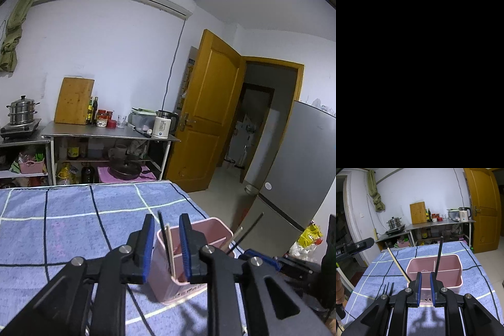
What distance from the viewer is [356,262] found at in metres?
2.275

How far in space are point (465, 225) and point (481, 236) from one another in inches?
15.06

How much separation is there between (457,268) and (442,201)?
156.2 centimetres

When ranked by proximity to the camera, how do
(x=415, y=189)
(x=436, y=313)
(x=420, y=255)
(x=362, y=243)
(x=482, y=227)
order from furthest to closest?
(x=415, y=189)
(x=482, y=227)
(x=420, y=255)
(x=436, y=313)
(x=362, y=243)

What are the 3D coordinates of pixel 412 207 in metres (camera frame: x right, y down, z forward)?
(-0.156, -0.903, 1.429)

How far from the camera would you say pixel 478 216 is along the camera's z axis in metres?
1.019

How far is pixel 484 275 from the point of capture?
0.249 metres

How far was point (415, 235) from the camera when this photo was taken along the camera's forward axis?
1.508 metres

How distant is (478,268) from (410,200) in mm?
1642

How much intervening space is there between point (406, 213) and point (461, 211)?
1080 millimetres

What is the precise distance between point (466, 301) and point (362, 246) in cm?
17.9

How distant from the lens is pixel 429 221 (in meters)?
1.504

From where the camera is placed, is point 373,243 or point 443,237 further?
point 443,237

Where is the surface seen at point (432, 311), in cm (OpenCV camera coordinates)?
(3.9, 19.7, 20.5)

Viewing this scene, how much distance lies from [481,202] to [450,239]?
97.0 cm

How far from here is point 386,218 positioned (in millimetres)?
1614

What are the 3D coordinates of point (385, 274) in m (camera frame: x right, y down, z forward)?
(-0.207, 0.131, 0.431)

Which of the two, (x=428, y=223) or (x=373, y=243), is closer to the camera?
(x=373, y=243)

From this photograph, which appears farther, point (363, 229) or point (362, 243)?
point (363, 229)

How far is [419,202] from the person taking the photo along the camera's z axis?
1.377 meters

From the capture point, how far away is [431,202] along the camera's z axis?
1.347 metres

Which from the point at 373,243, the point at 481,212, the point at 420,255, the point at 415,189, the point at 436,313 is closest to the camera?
the point at 373,243

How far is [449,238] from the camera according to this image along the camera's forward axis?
1.368 meters
